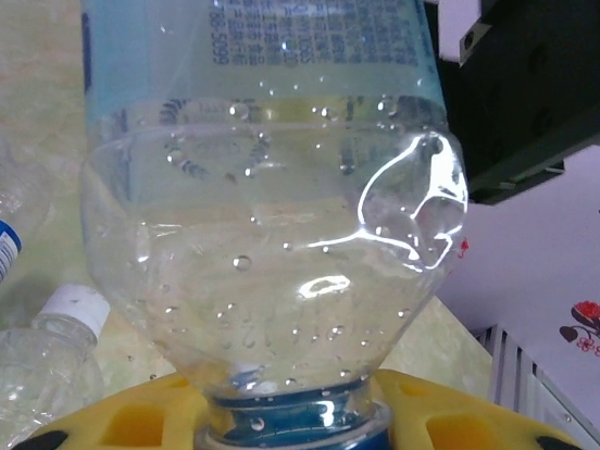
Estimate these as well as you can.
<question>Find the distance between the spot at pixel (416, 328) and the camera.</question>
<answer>46.3 cm</answer>
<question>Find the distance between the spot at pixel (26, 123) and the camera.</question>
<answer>30.9 cm</answer>
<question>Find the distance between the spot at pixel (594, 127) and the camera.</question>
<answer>8.5 cm</answer>
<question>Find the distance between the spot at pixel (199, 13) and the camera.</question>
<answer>6.8 cm</answer>
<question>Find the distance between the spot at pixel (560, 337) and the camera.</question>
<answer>55.1 cm</answer>
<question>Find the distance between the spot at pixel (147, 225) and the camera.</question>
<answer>6.5 cm</answer>
